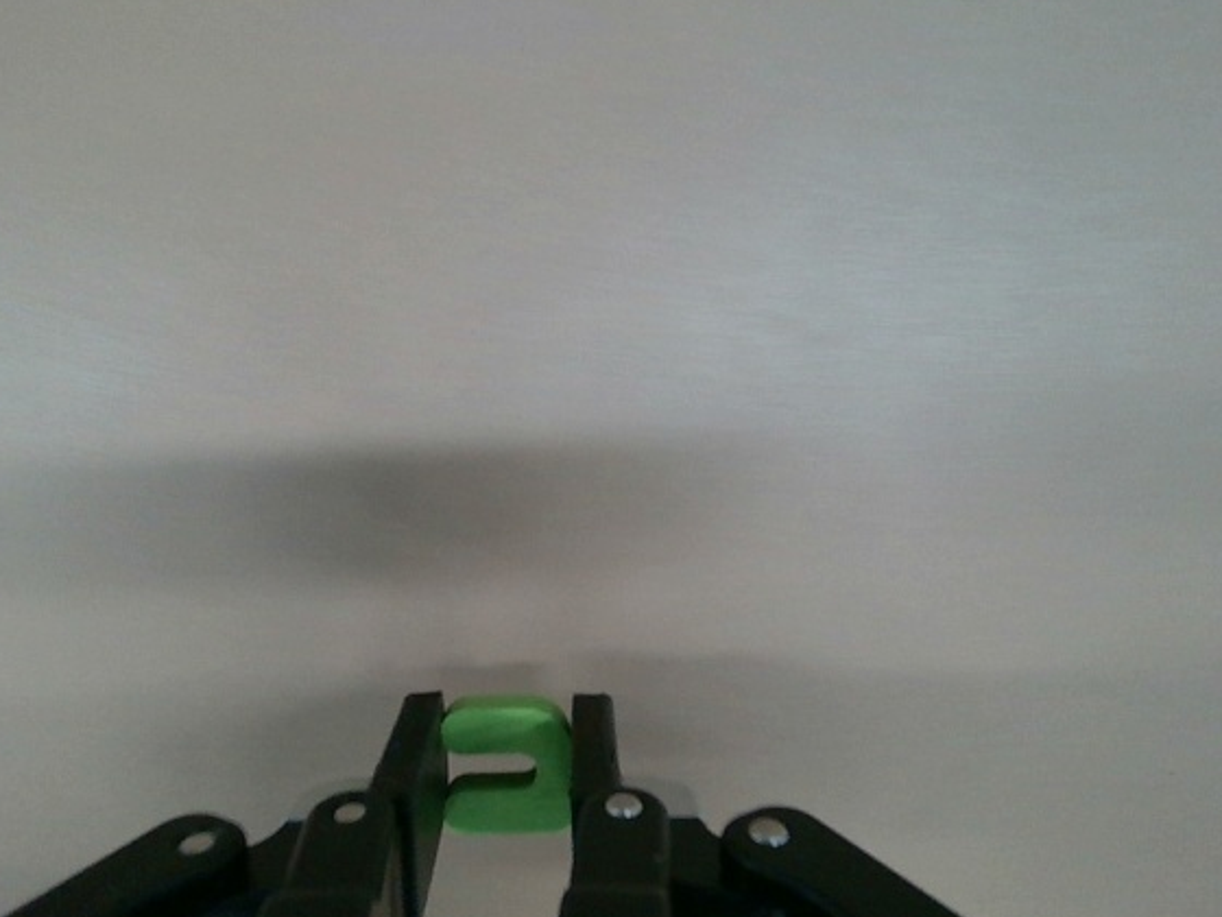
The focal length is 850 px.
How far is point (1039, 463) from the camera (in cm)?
18.2
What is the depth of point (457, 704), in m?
0.157
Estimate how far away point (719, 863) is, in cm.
11.1
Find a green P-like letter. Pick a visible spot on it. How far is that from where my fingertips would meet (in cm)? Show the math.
Where the fingertips would meet: at (507, 736), depth: about 16.4 cm
Green P-like letter: at (507, 802), depth: about 15.2 cm
Ahead = object depth - fingertip depth = 15.2 - 16.4 = -1.2 cm
Right of the fingertips: about 0.1 cm
Down from the fingertips: about 0.8 cm
Distance = sqrt(ahead^2 + right^2 + down^2) = sqrt((-1.2)^2 + 0.1^2 + 0.8^2) = 1.4 cm
